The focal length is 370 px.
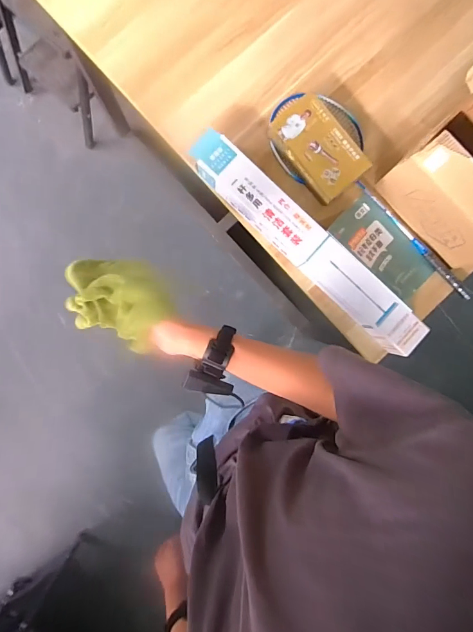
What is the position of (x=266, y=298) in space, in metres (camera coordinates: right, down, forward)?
(0.124, -0.073, 1.513)

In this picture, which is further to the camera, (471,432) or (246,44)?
(246,44)

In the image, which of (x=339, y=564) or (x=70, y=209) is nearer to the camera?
(x=339, y=564)

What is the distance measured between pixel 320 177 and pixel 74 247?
118.8cm

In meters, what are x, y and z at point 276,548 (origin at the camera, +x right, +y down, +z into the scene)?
(0.032, 0.186, 0.293)

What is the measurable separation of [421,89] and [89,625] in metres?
2.034

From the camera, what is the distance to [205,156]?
78.6cm

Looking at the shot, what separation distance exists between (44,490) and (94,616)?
1.776 feet

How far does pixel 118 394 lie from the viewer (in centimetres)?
172.0

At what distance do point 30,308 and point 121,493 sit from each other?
0.928 m

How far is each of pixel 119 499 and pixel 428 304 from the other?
1.540m

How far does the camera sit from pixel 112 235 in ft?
5.237

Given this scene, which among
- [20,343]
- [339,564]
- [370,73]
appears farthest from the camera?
[20,343]

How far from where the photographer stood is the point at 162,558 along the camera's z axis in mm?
719

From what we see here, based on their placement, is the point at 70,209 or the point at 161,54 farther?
the point at 70,209

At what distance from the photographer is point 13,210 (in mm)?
1579

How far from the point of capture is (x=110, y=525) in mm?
1649

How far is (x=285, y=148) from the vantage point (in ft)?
2.720

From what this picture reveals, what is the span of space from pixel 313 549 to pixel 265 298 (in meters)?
1.275

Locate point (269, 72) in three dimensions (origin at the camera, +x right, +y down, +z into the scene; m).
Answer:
(0.080, -0.588, 0.884)

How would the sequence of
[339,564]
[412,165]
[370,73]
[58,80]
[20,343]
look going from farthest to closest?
[20,343]
[58,80]
[370,73]
[412,165]
[339,564]

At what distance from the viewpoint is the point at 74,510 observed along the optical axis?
1645 millimetres

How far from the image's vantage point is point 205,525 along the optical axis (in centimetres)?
44.9
